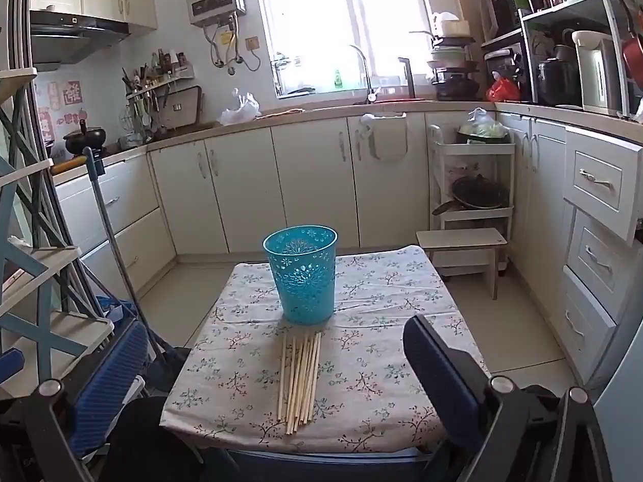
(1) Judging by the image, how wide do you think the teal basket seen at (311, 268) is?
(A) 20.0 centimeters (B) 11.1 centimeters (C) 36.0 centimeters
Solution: B
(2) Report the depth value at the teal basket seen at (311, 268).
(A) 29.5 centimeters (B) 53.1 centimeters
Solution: B
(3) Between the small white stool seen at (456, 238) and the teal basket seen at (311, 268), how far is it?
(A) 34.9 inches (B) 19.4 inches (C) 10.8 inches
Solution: A
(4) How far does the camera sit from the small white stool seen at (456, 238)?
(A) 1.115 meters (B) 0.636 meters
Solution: A
